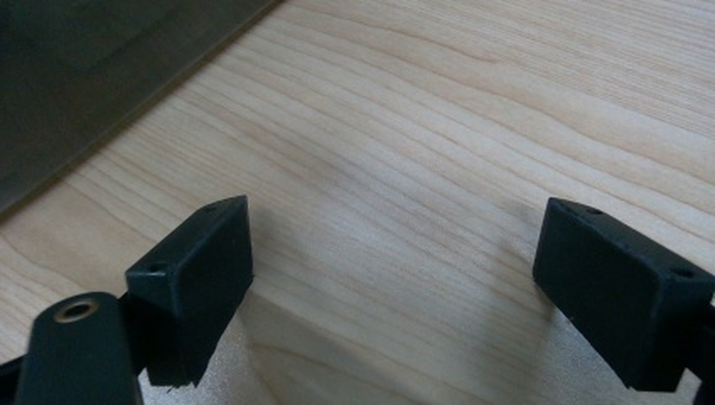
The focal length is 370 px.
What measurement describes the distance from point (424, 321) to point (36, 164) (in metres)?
0.130

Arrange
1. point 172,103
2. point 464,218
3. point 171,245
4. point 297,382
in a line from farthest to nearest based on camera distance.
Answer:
point 172,103
point 464,218
point 297,382
point 171,245

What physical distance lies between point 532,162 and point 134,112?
0.137 metres

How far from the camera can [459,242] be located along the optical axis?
106 millimetres

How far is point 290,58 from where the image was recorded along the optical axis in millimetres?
141

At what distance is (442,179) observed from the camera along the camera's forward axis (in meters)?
0.115

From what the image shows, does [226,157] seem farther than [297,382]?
Yes

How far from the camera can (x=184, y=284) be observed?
0.206 feet

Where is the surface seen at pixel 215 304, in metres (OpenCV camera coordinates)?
(-0.028, 0.021, 0.073)

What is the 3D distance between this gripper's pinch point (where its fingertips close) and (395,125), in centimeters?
3.5

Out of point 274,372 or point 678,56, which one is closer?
point 274,372

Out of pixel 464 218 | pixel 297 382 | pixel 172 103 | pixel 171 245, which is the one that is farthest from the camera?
pixel 172 103

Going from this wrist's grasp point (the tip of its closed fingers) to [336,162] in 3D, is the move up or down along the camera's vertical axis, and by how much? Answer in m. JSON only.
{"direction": "up", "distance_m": 0.019}

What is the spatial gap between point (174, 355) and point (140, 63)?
4.71 inches

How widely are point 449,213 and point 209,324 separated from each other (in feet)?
0.234

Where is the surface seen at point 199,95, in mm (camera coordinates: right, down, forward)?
(-57, -39, 133)

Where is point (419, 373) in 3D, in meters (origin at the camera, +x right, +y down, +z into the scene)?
(0.015, 0.042, 0.090)

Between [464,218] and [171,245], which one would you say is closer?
[171,245]

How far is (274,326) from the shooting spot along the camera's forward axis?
9.5 centimetres

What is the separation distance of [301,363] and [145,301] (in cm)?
4.4

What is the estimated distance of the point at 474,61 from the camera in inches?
5.50

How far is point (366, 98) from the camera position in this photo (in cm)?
13.1

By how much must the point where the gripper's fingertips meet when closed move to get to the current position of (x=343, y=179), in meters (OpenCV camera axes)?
(-0.013, -0.014, 0.003)

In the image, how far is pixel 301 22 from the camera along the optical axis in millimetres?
151

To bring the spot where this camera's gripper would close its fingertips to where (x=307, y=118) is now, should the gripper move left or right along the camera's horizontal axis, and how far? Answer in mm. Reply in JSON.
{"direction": "left", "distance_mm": 26}

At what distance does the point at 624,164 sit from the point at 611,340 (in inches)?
2.90

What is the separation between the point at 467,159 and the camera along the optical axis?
11.9 centimetres
